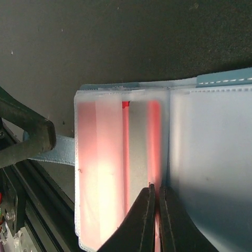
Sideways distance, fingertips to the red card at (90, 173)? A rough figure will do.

left: 4 centimeters

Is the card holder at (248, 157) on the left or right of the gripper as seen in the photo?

right

